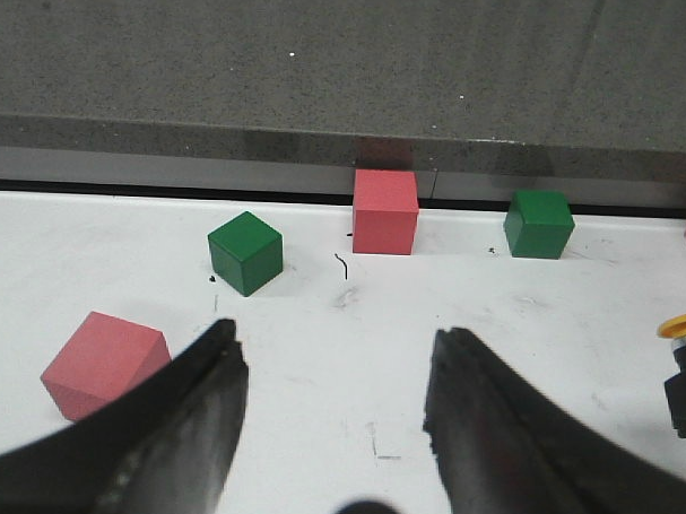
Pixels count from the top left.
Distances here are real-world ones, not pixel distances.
I'm wondering how far the spot at (124, 374) is from the spot at (332, 148).
282 millimeters
Could you estimate how much farther the spot at (138, 26) is from the camera than the spot at (332, 148)?
113 millimeters
Tell me if the spot at (463, 35) is nearer to the camera than 1000 millimeters. Return a boolean.
true
how far the spot at (523, 480) from the spot at (463, 35)
690 millimeters
Please report the distance between the lens and the spot at (523, 480).
79 millimeters
Say how far the spot at (138, 26) is from the spot at (3, 45).
145 millimeters
Estimate how far from the lens the spot at (3, 45) is.
612 millimeters
Find the distance between the spot at (38, 118) and the camera.
528 millimeters
